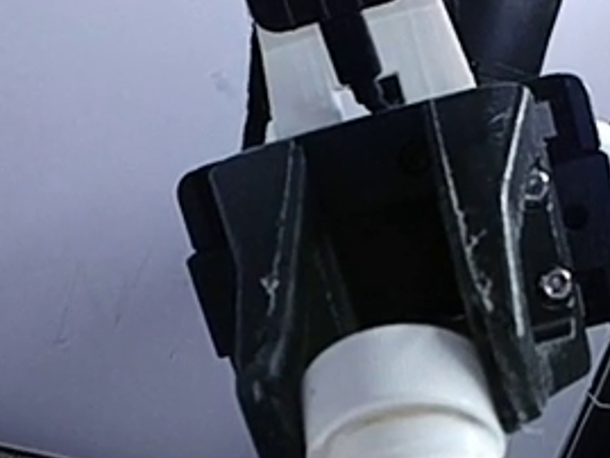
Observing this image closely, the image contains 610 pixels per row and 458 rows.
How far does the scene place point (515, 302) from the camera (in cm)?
10.4

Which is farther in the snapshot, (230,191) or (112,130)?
(112,130)

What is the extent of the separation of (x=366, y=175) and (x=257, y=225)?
0.04 meters

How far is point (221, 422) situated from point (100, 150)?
316 mm

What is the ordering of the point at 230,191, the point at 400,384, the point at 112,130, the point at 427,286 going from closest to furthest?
1. the point at 400,384
2. the point at 230,191
3. the point at 427,286
4. the point at 112,130

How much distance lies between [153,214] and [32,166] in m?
0.13

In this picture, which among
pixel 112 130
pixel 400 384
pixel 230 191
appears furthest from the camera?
pixel 112 130

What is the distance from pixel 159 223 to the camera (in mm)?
760

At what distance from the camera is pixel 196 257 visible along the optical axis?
18.7cm

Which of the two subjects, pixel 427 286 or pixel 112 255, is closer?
pixel 427 286

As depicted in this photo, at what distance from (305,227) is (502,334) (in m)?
0.05

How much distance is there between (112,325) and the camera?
2.567 feet

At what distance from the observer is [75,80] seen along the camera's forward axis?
71.5 centimetres

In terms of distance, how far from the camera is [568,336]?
150 millimetres

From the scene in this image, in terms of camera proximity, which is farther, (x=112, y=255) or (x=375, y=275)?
(x=112, y=255)

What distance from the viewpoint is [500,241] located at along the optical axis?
0.372 feet

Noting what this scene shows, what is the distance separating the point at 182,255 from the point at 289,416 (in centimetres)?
67.7

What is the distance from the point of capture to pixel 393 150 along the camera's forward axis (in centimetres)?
16.7

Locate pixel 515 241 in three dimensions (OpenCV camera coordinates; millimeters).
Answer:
(32, 2, 116)

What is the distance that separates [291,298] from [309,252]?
0.98 inches

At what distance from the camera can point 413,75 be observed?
0.18 meters

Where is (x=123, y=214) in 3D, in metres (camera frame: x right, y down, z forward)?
(-0.178, -0.016, 0.753)

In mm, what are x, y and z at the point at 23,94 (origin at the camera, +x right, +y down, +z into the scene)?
(-272, -132, 713)
